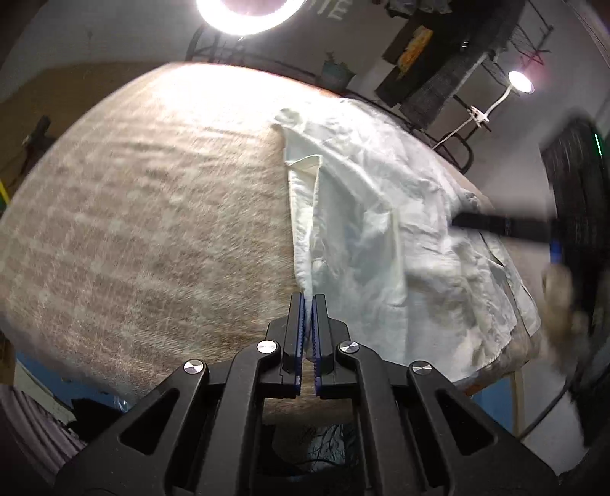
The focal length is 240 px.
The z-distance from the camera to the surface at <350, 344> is 8.3 centimeters.
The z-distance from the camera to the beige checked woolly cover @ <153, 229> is 17.3 centimeters.
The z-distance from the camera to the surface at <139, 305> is 13.6 centimeters.
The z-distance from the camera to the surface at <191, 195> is 20.6 centimeters.
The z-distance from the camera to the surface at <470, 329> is 22.9 centimeters.
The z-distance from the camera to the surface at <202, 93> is 32.7 centimeters.
